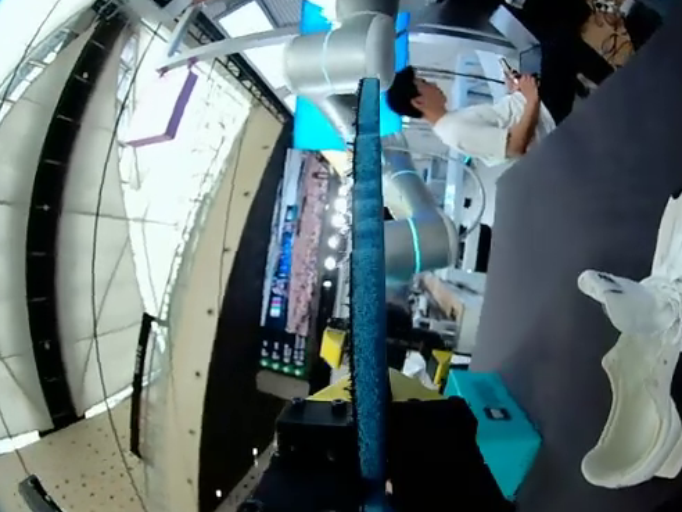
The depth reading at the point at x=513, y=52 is 1.27 m.
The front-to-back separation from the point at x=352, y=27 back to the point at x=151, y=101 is 1.51 m.
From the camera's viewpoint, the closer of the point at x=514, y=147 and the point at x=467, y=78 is the point at x=514, y=147.
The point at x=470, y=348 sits 2.40 m from the camera.
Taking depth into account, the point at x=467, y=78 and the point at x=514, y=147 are 1.62 m apart.
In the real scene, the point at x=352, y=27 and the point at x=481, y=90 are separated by 2.43 m, point to point.
